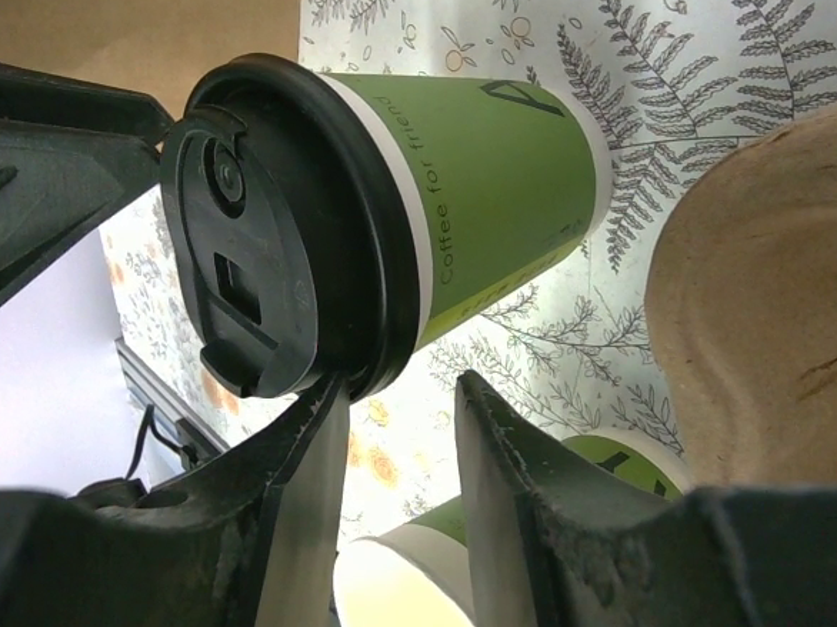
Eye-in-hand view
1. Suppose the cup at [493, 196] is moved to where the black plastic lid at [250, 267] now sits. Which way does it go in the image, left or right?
left
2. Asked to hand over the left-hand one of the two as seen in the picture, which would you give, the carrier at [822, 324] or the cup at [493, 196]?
the cup
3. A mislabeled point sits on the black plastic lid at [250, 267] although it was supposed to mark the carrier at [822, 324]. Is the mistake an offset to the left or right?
left
